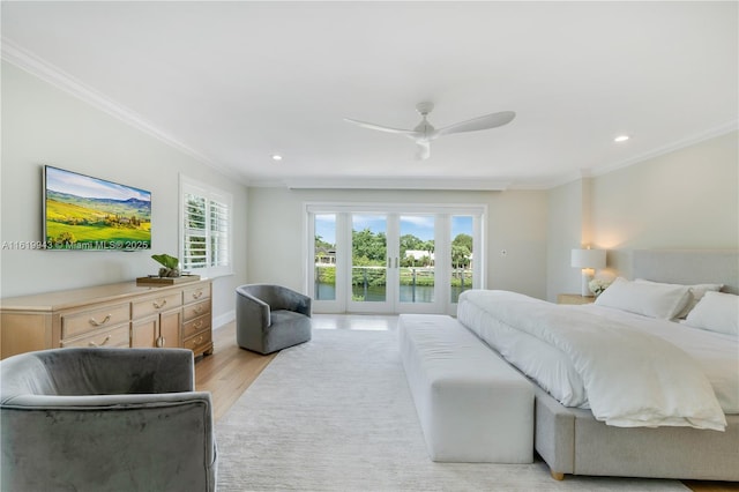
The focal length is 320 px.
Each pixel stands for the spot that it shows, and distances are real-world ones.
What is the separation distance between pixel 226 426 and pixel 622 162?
5533mm

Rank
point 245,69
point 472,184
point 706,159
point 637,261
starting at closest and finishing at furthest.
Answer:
point 245,69, point 706,159, point 637,261, point 472,184

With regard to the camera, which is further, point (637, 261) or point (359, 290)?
point (359, 290)

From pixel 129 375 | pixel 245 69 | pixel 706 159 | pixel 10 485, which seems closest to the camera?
pixel 10 485

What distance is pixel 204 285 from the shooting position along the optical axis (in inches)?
143

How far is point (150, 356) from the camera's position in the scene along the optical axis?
172 cm

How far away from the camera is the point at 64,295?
226cm

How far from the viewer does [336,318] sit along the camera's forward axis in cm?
574

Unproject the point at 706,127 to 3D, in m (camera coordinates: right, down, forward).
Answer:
(3.39, -1.19, 3.19)

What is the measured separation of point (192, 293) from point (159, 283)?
410 millimetres

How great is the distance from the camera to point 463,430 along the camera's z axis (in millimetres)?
1925

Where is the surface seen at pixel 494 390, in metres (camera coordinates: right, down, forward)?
(0.76, 0.88, 1.92)

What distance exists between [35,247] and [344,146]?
290 cm

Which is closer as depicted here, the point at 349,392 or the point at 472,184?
the point at 349,392

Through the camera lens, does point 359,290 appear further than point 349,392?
Yes

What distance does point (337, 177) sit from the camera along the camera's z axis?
5.65 meters

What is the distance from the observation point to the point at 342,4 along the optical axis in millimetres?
1604

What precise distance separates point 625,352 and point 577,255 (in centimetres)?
340

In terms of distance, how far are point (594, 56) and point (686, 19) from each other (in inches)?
16.4

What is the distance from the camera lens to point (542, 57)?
2.02 meters

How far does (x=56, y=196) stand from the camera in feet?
7.69

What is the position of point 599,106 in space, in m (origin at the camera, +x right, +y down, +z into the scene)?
(2.00, -1.21, 2.74)

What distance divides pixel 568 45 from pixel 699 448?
2393mm
